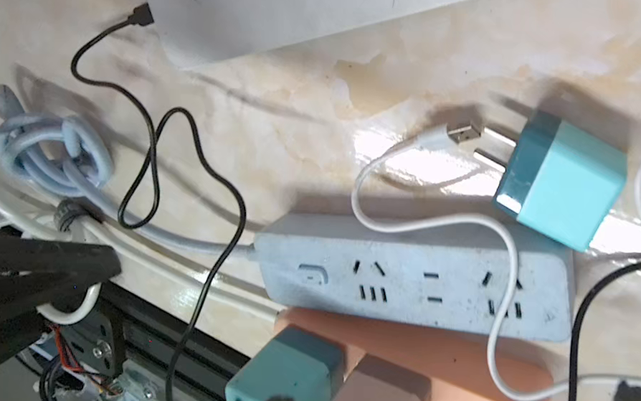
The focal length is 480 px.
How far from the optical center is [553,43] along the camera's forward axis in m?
0.184

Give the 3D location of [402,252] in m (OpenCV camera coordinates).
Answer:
(0.041, 0.023, 0.238)

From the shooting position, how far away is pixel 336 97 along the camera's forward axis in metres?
0.259

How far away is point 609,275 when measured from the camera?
20.2 centimetres

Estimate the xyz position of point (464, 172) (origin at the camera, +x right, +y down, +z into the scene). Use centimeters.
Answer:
(7.1, -1.3, 23.1)

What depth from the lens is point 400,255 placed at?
239mm

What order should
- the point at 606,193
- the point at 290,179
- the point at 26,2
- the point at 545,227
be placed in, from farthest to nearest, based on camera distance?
the point at 26,2 → the point at 290,179 → the point at 545,227 → the point at 606,193

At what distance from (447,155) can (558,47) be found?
7.4cm

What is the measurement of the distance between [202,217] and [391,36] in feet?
0.618

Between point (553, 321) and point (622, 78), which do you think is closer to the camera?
point (622, 78)

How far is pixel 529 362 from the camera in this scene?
0.250 meters

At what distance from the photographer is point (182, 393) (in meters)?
0.458

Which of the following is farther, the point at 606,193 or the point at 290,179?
the point at 290,179

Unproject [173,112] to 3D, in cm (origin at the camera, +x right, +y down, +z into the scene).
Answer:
(-8.7, -5.3, 33.4)

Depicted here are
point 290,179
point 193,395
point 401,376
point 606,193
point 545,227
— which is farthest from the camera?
point 193,395

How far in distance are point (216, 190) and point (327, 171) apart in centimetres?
9.0

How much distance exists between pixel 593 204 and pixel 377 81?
0.391 ft

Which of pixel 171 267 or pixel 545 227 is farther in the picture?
pixel 171 267

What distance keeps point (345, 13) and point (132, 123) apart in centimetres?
19.4

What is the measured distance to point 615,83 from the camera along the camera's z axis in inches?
6.88

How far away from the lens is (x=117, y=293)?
0.459 meters

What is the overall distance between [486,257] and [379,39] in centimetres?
11.0

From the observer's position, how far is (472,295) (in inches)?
8.79
